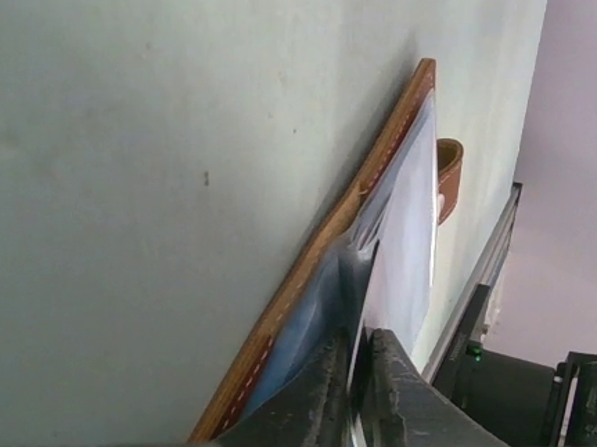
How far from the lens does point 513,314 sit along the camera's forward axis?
69.0 centimetres

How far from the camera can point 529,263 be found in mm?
660

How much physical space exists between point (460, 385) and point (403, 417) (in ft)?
0.969

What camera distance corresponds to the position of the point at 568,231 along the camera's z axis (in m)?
0.627

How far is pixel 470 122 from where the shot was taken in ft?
0.916

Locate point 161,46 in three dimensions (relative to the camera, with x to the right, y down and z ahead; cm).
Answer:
(-1.6, -2.1, 7.6)

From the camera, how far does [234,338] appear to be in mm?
108

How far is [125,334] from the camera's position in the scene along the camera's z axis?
0.080m

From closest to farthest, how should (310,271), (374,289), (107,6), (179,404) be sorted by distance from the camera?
(107,6) < (179,404) < (310,271) < (374,289)

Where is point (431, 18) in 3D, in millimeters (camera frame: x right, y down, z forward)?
(41, -62, 182)

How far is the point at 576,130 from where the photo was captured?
588mm

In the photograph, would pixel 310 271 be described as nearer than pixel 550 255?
Yes

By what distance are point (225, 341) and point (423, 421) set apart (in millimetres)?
38

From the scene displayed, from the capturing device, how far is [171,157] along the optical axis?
8.2 centimetres

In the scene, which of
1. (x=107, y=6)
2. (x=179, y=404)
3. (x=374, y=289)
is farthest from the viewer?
(x=374, y=289)

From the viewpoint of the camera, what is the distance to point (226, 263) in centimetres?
10.0

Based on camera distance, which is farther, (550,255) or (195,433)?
(550,255)

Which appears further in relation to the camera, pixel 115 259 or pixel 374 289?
pixel 374 289

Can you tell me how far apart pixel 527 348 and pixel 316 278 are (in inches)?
25.55

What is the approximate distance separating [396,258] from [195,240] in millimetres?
84

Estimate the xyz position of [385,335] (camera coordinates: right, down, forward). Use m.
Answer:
(0.020, 0.026, 0.133)

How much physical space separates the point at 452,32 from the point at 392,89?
2.55 inches

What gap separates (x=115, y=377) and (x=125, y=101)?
35mm
